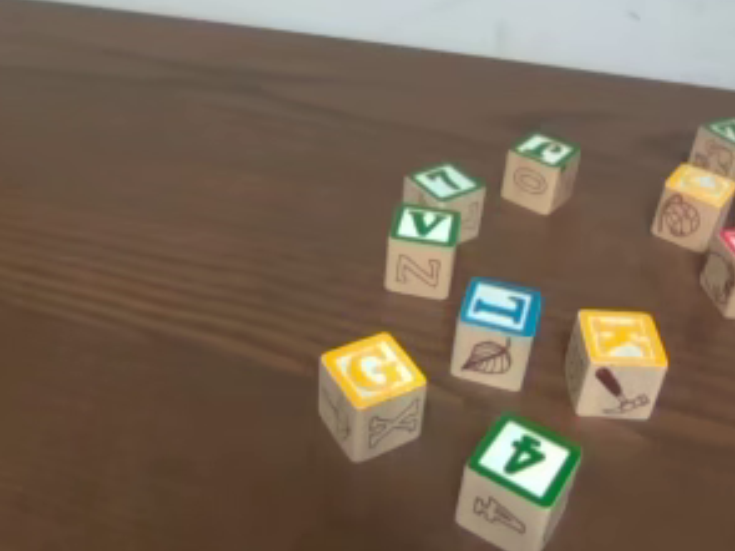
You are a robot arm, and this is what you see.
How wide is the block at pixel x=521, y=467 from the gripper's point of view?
3.3 cm
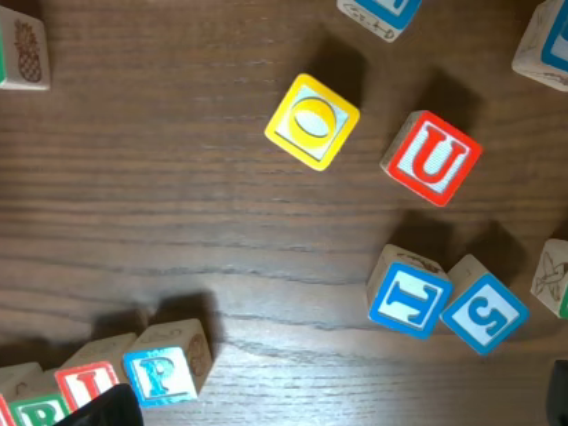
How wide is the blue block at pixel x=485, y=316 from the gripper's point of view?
3.0 cm
